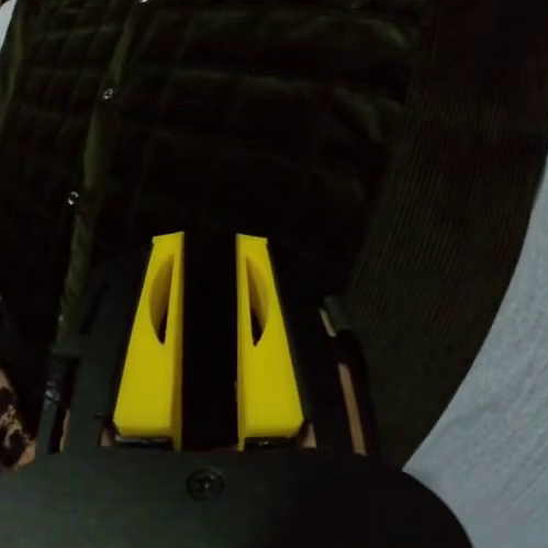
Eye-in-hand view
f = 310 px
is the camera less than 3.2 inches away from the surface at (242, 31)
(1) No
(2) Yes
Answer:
(1)
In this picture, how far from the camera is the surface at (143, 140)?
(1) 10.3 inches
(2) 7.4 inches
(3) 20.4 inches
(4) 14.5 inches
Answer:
(2)
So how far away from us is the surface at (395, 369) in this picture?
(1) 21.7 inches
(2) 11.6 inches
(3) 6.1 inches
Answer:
(3)
